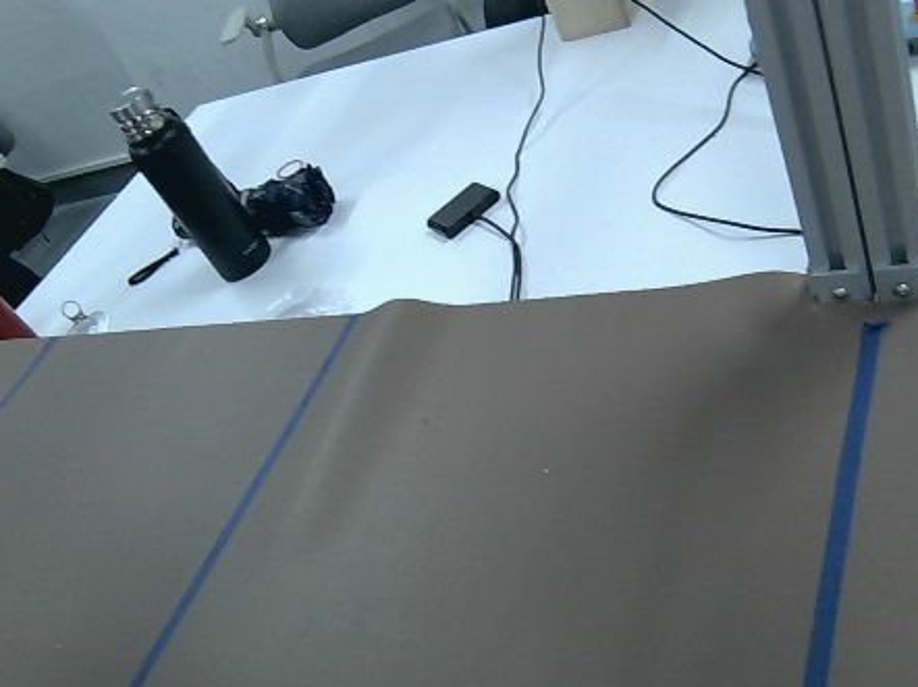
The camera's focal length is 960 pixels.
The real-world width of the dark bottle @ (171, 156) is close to 6.4 centimetres.
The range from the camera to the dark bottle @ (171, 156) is 102.6 centimetres.
